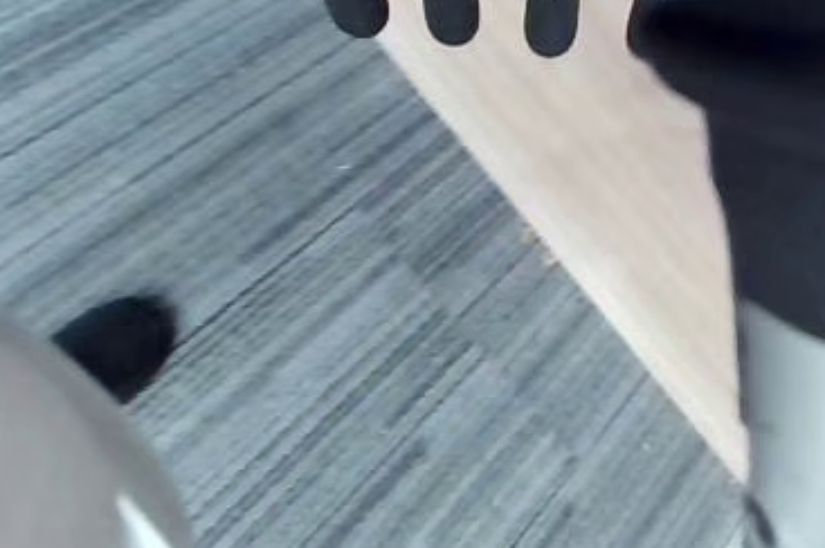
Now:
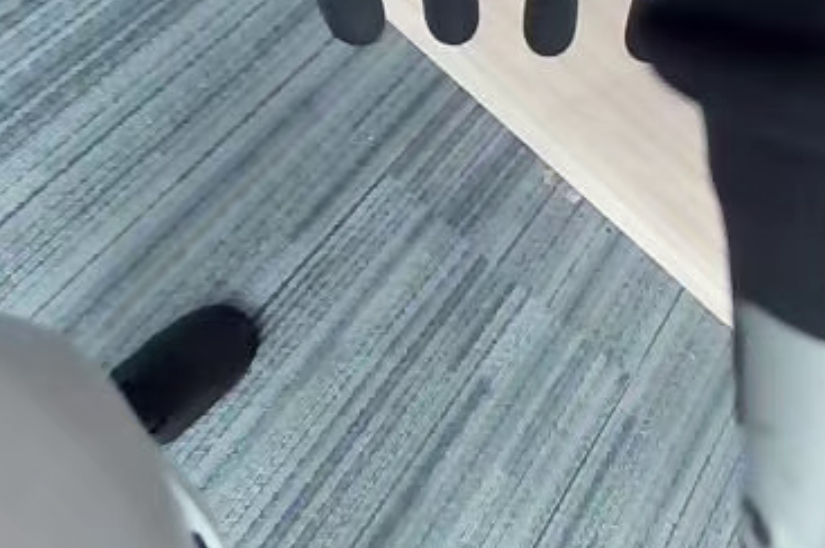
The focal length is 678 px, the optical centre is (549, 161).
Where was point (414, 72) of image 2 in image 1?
[402, 106]
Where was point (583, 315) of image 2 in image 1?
[539, 386]
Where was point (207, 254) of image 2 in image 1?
[148, 265]
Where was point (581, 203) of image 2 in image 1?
[555, 267]
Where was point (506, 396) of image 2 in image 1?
[443, 462]
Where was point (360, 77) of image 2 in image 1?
[346, 102]
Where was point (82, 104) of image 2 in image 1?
[43, 86]
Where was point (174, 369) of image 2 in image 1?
hidden
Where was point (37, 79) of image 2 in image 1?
[0, 53]
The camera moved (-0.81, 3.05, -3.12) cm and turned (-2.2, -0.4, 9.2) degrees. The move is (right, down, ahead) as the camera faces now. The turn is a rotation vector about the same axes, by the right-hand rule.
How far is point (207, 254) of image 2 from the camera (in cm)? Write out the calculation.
Same point in image 1: (148, 265)
Lens distortion: small
With the camera's turn undone = (148, 265) rotated by (2.2, 0.4, -9.2) degrees = (177, 300)
Parallax in y = 300 − 254 = 46 px
Pixels from centre = 300 − 161 = 139 px
Depth = (focal length × move down − pixels from centre × move ahead) / parallax = (678 × 3.05 − 139 × (-3.12)) / 46 = (2067.9 − (-433.68)) / 46 = 2501.58 / 46 = 54.4 cm
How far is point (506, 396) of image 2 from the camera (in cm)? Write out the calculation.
Same point in image 1: (443, 462)
Lens distortion: small
With the camera's turn undone = (443, 462) rotated by (2.2, 0.4, -9.2) degrees = (496, 444)
Parallax in y = 444 − 396 = 48 px
Pixels from centre = 444 − 161 = 283 px
Depth = (focal length × move down − pixels from centre × move ahead) / parallax = (678 × 3.05 − 283 × (-3.12)) / 48 = (2067.9 − (-882.96)) / 48 = 2950.86 / 48 = 61.5 cm
